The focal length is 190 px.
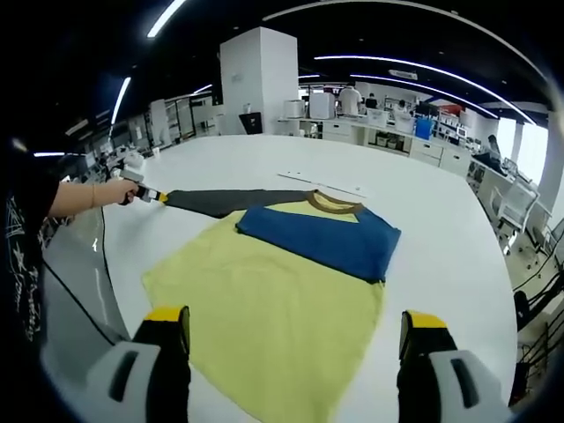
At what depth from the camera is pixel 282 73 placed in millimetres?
1959

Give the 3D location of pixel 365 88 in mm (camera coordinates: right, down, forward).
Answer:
(2322, -4274, 4319)

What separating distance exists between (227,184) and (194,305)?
0.41 m

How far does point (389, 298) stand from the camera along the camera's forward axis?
22.7cm

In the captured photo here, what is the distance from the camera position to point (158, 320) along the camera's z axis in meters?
0.07

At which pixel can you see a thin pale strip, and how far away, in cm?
(322,185), 51.9 cm

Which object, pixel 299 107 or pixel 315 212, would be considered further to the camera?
pixel 299 107

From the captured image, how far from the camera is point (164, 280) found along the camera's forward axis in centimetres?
25.8

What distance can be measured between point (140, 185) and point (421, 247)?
27.42 inches

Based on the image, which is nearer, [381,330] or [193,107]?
[381,330]

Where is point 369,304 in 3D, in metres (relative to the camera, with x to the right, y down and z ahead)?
(0.108, 0.110, 0.222)

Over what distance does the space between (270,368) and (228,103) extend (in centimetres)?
310.3

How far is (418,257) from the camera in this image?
0.28 m

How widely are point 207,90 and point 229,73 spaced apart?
12.209 ft

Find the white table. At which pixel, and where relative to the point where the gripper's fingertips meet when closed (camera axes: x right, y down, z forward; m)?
(441, 229), offset (0.347, -0.043, 0.210)

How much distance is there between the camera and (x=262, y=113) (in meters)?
2.09

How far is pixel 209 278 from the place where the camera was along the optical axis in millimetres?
268

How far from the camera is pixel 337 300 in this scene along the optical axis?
234mm

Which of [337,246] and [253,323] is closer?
[253,323]
